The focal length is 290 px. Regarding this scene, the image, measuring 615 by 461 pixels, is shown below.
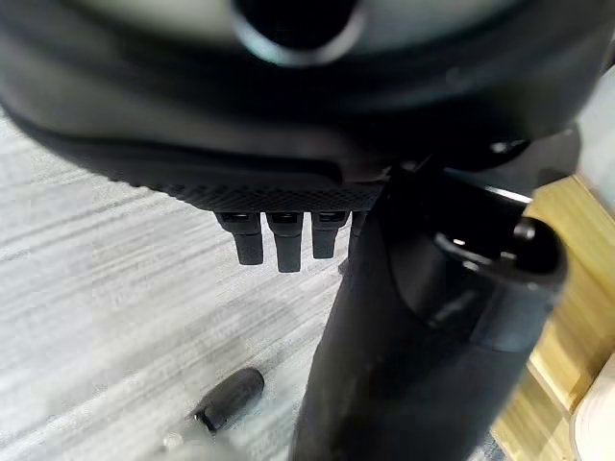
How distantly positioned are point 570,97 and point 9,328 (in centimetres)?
75.2

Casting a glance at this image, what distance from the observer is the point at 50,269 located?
534mm

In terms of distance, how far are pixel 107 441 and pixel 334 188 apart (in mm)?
647

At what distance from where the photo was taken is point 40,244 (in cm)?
54.0

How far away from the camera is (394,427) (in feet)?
0.20

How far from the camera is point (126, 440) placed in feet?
1.60

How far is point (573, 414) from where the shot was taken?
39.1 centimetres

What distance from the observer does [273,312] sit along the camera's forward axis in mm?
614

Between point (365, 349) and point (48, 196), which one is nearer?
point (365, 349)

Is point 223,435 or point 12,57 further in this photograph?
point 223,435

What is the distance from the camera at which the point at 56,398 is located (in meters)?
0.48

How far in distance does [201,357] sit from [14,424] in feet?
0.98

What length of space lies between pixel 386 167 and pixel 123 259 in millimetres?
650

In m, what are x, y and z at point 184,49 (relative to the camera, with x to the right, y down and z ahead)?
(-0.019, -0.027, 0.040)

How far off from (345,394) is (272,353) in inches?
22.23

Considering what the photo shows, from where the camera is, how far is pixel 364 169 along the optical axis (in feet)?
0.20

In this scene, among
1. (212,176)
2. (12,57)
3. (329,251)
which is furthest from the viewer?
(329,251)

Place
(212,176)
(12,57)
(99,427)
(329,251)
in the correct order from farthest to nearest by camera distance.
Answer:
(99,427), (329,251), (212,176), (12,57)

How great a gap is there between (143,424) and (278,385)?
23.4 cm

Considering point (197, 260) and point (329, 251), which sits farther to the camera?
point (197, 260)

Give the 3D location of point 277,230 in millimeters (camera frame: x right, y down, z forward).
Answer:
(-21, -6, 137)

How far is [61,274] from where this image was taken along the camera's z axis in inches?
21.11

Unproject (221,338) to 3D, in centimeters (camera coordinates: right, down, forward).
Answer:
(-19.8, 18.7, 57.1)
